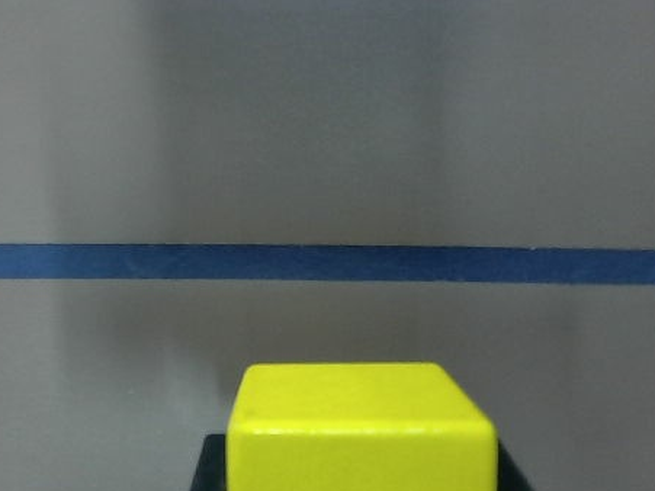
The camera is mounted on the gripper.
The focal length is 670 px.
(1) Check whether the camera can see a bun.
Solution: No.
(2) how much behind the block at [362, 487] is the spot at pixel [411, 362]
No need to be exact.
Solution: 8 centimetres.
